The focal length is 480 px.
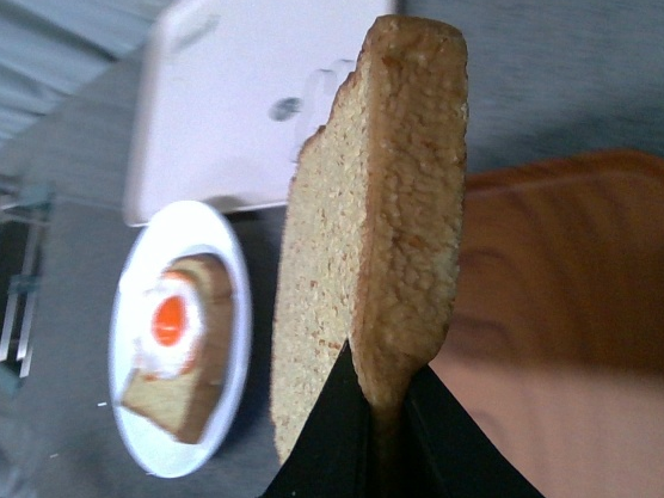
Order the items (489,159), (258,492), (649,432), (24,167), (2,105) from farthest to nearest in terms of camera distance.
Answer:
(24,167)
(2,105)
(258,492)
(489,159)
(649,432)

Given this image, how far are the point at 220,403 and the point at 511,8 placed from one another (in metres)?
0.318

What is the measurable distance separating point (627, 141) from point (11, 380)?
966 mm

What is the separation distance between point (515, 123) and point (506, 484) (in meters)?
0.215

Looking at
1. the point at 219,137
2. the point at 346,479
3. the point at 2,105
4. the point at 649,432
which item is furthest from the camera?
the point at 2,105

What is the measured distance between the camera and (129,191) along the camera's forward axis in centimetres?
57.8

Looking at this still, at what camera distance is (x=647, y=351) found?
0.604 feet

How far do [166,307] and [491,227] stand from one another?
272 mm

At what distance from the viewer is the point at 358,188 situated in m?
0.086

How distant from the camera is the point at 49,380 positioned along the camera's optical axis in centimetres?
69.7

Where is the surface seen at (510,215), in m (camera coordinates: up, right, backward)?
(0.016, 0.087, -0.232)

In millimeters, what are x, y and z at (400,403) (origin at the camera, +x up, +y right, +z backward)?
(-25, 11, -77)

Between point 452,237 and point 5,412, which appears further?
point 5,412

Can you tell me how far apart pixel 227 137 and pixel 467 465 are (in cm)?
41.5

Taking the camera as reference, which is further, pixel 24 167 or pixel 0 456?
pixel 24 167

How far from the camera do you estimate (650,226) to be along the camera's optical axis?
7.44 inches

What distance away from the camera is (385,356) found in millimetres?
77

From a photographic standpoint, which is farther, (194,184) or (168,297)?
(194,184)

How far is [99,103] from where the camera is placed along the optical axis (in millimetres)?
708

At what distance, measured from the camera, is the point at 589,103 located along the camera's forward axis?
0.715 feet

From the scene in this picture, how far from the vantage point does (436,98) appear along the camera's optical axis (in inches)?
3.20

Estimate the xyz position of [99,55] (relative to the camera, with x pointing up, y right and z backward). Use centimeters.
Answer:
(27.7, -33.2, -66.4)

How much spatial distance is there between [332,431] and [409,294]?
0.080 feet
